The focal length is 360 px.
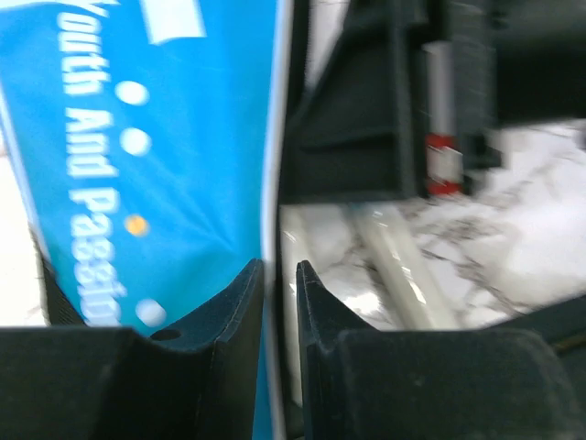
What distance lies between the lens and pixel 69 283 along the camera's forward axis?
173mm

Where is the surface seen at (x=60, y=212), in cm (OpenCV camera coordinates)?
(-11.3, -0.6, 17.1)

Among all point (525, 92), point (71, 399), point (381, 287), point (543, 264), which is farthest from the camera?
point (543, 264)

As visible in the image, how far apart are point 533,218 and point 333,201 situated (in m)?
0.173

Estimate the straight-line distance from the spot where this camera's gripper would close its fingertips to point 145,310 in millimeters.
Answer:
69

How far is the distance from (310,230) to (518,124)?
4.75 inches

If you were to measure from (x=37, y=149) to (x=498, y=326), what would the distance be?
0.917 feet

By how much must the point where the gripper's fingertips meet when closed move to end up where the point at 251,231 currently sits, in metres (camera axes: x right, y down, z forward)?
(-0.016, -0.015, 0.034)

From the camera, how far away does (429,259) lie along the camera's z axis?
0.732ft

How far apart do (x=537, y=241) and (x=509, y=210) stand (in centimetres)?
2.9

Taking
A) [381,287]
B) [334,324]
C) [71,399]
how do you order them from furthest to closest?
[381,287] > [334,324] > [71,399]

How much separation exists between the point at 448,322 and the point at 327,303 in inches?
6.10

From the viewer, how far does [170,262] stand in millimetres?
168

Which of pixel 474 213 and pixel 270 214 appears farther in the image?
pixel 474 213

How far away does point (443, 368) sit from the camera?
0.032m

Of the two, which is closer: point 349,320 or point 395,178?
point 349,320

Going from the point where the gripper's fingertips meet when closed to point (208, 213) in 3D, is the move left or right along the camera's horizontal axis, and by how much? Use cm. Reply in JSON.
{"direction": "left", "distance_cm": 3.8}

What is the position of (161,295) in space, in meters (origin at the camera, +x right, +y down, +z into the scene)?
(-0.062, 0.033, 0.167)

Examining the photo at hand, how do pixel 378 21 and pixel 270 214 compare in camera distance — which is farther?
pixel 270 214

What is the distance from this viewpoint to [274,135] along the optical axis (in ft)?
0.522

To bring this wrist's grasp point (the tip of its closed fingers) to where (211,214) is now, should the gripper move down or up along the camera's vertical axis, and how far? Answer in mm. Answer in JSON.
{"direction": "up", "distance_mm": 24}

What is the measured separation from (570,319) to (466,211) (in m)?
0.104

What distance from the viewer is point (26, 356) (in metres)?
0.033

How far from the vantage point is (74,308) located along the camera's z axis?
0.174m

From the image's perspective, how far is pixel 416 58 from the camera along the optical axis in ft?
0.364

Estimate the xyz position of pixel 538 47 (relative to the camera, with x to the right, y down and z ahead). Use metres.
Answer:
(0.067, -0.049, 0.097)

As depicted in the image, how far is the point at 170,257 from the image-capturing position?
169mm
